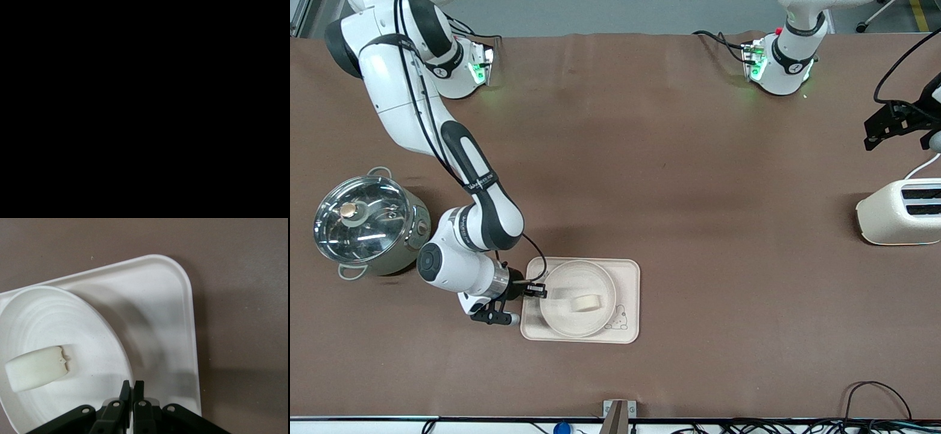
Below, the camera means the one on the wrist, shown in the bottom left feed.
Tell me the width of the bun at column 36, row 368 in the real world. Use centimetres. 3.6 centimetres
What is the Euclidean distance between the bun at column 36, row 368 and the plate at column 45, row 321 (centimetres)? 5.0 centimetres
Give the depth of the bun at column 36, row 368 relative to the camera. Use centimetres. 17.2 centimetres
